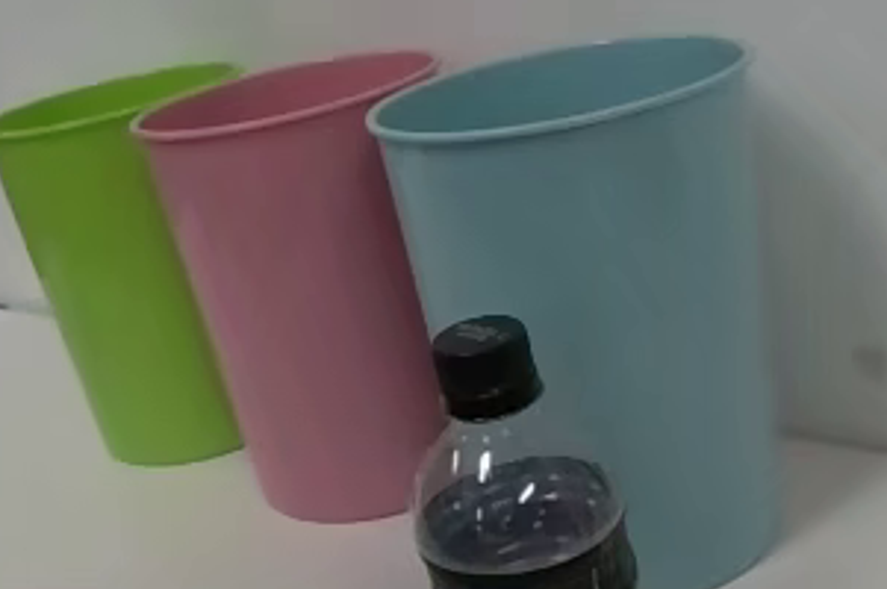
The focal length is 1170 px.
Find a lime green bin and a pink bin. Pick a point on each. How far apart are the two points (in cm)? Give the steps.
Lime green bin: at (92, 222), depth ~ 66.6 cm
Pink bin: at (293, 245), depth ~ 56.4 cm
Offset in the image plane ~ 13.7 cm
Depth offset = 66.6 - 56.4 = 10.2 cm
Distance = sqrt(offset in the image plane**2 + depth offset**2) = sqrt(13.7**2 + 10.2**2) = 17.1 cm
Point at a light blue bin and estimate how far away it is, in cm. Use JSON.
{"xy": [626, 213], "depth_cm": 44.0}
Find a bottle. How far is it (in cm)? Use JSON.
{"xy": [528, 561], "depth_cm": 34.8}
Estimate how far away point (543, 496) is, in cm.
35.2
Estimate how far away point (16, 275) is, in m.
1.086
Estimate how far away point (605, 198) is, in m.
0.436
